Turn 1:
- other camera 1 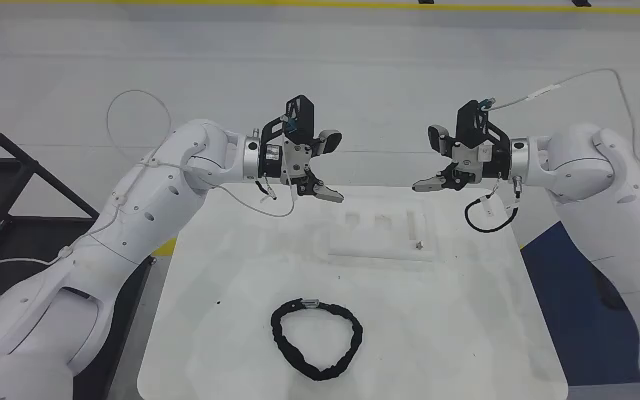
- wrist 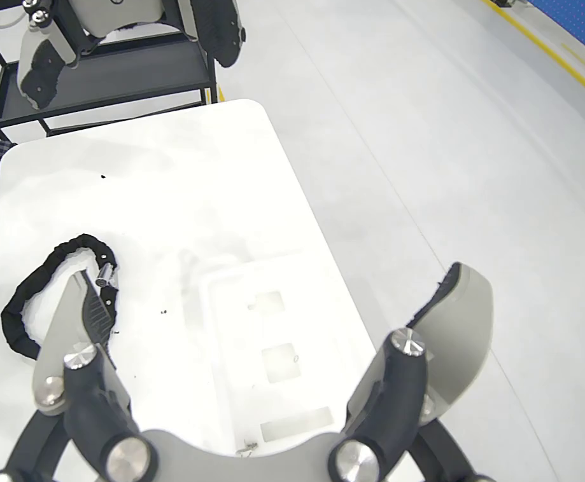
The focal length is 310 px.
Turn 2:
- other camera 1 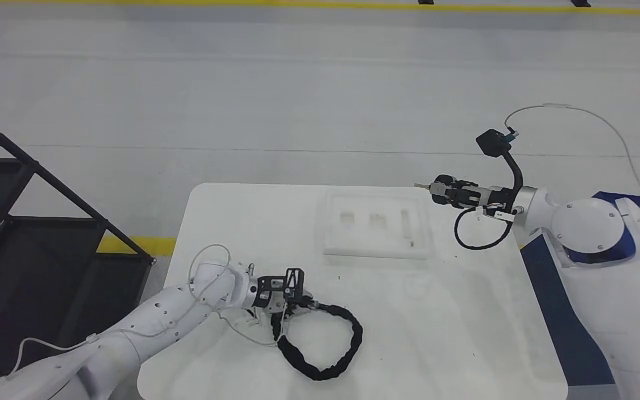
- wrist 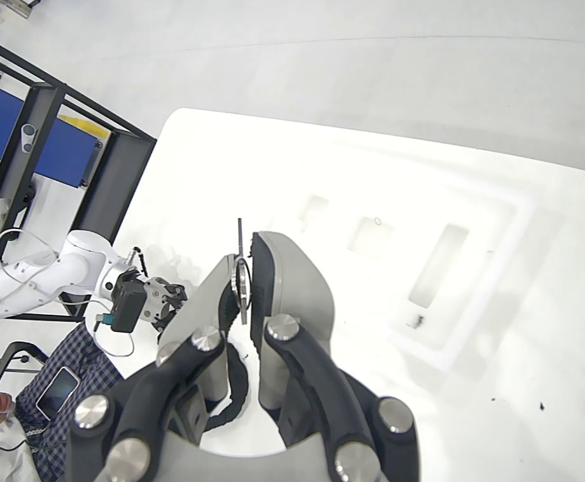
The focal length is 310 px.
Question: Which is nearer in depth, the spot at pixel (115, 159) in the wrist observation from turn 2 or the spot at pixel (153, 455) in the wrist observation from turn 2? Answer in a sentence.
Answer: Of the two, the spot at pixel (115, 159) in the wrist observation from turn 2 and the spot at pixel (153, 455) in the wrist observation from turn 2, the one nearest the camera is the spot at pixel (153, 455) in the wrist observation from turn 2.

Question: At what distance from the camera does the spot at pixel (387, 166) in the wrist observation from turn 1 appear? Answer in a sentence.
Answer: Looking through the camera, the spot at pixel (387, 166) in the wrist observation from turn 1 is about 146.2 centimeters away.

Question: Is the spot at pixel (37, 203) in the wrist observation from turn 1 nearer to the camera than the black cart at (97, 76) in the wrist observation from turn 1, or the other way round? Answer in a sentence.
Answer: Of the black cart at (97, 76) in the wrist observation from turn 1 and the spot at pixel (37, 203) in the wrist observation from turn 1, nearest the camera position is the spot at pixel (37, 203) in the wrist observation from turn 1.

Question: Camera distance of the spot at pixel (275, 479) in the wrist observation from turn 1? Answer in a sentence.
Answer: The camera sees the spot at pixel (275, 479) in the wrist observation from turn 1 at a depth of 5.5 centimeters.

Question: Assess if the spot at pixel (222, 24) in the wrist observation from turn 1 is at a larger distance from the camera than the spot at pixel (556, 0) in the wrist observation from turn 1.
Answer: Nope.

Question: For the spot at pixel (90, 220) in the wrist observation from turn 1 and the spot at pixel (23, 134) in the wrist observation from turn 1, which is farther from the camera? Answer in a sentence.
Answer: From the camera's viewpoint, the farther of the spot at pixel (90, 220) in the wrist observation from turn 1 and the spot at pixel (23, 134) in the wrist observation from turn 1 is the spot at pixel (23, 134) in the wrist observation from turn 1.

